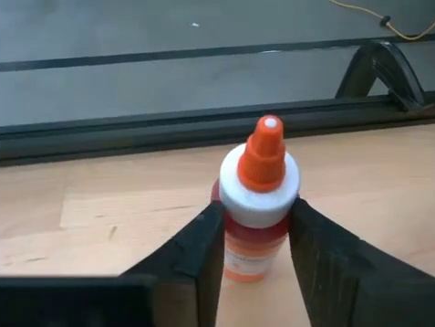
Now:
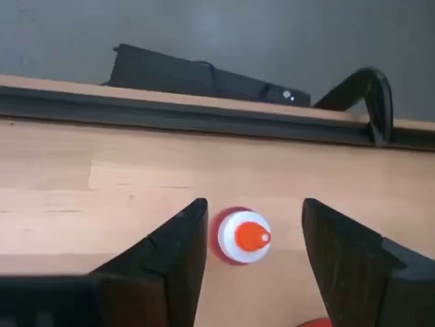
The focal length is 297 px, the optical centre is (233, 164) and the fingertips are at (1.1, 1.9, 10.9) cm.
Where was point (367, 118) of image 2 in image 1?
[387, 91]
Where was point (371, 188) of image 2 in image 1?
[431, 167]
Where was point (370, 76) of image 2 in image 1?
[371, 45]
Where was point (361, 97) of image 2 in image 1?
[376, 77]
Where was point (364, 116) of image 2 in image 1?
[381, 89]
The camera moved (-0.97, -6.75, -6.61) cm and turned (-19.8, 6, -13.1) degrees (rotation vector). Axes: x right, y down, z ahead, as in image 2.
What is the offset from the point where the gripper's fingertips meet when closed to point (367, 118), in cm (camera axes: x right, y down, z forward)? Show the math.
Match in image 1: (387, 91)
Lens distortion: small
Corrected for the turn = (387, 91) rotated by (19.8, -6, 13.1) degrees = (392, 15)
Disparity in y = 15 - 118 = -103 px
Pixels from centre = 15 - 164 = -149 px
Depth = (focal length * move down - pixels from centre * move ahead) / disparity = (297 * (-6.75) - (-149) * (-6.61)) / (-103) = (-2004.75 - 984.89) / (-103) = -2989.64 / (-103) = 29.0 cm
Right of the camera: about 13.2 cm
Down from the camera: about -4.5 cm
Offset = (right, down, depth) - fingertips = (13.2, -4.5, 29.0) - (1.1, 1.9, 10.9) = (12.1, -6.4, 18.1) cm
Between the fingers? no
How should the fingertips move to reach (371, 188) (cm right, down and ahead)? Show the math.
Match in image 1: (431, 167)
Lens distortion: small
Corrected for the turn = (431, 167) rotated by (19.8, -6, 13.1) degrees = (400, 106)
Disparity in y = 106 - 188 = -82 px
Pixels from centre = 106 - 164 = -58 px
Depth = (focal length * move down - pixels from centre * move ahead) / disparity = (297 * (-6.75) - (-58) * (-6.61)) / (-82) = (-2004.75 - 383.38) / (-82) = -2388.13 / (-82) = 29.1 cm
Right of the camera = (x - centre x) * depth / focal length = (371 - 233) * 29.1 / 297 = 13.5 cm
Down from the camera = (y - centre y) * depth / focal length = (188 - 164) * 29.1 / 297 = 2.4 cm
Offset = (right, down, depth) - fingertips = (13.5, 2.4, 29.1) - (1.1, 1.9, 10.9) = (12.4, 0.5, 18.2) cm
Between the fingers? no
